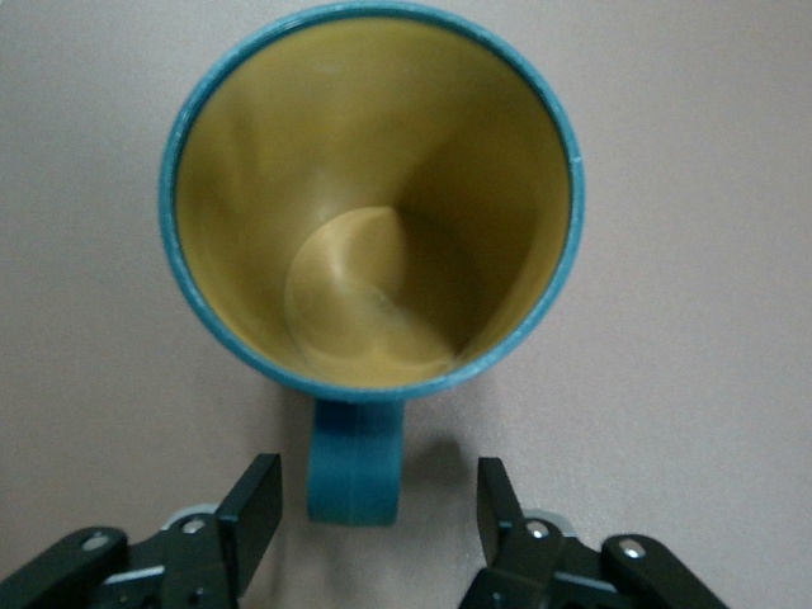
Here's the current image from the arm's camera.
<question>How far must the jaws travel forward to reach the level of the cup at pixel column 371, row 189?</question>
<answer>Looks like 0.022 m.</answer>
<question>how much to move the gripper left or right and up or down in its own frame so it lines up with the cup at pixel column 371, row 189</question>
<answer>Shift 0.004 m left and 0.104 m up.</answer>
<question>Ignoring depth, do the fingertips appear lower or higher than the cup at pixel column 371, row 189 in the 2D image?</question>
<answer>The fingertips are lower in the 2D image.</answer>
